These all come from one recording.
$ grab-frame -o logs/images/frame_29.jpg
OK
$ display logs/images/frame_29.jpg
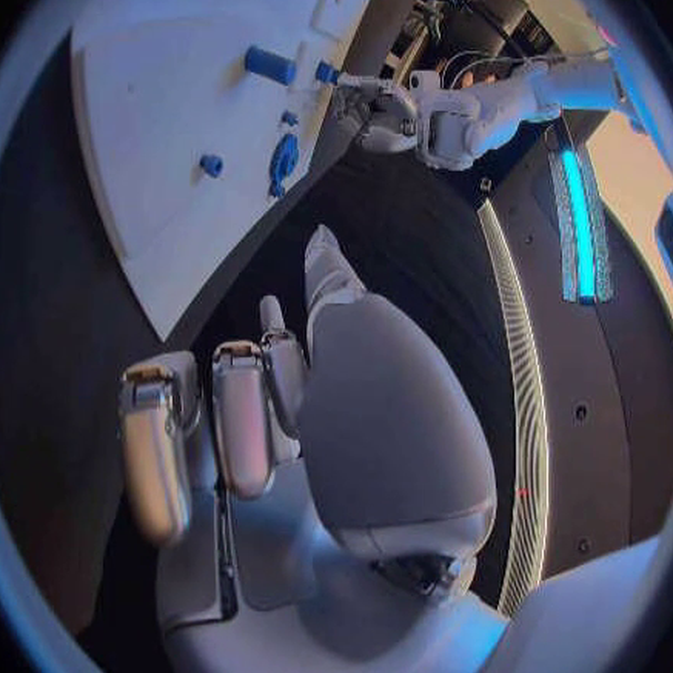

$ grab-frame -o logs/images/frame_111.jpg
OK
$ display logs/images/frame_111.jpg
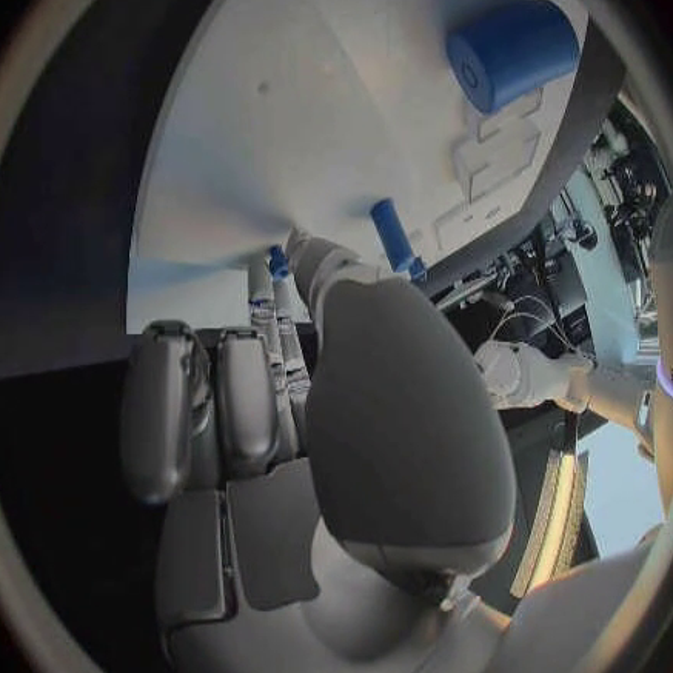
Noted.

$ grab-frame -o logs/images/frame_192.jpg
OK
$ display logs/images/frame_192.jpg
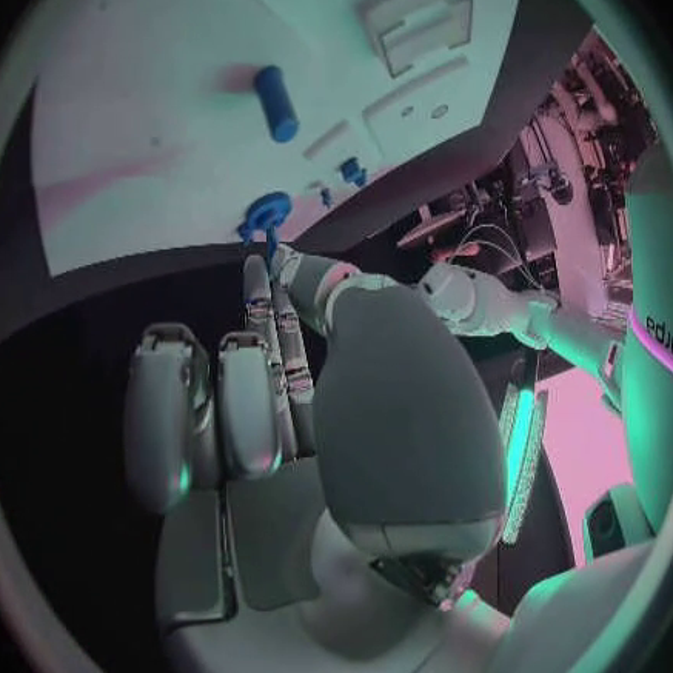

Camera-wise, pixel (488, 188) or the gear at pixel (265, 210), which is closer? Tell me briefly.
The gear at pixel (265, 210) is nearer the lens.
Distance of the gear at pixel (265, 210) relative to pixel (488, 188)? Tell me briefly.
~29.6 inches
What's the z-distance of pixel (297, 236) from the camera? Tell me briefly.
Roughly 16.7 inches from the viewpoint.
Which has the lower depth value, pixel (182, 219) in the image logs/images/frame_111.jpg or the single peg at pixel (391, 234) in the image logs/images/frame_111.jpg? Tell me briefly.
Pixel (182, 219) in the image logs/images/frame_111.jpg, I think.
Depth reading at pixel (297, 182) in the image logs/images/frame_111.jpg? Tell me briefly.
Estimated at 3.8 inches.
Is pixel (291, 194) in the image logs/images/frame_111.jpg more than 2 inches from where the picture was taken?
Yes
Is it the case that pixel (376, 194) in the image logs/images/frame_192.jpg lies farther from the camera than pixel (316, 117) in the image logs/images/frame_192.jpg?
Yes
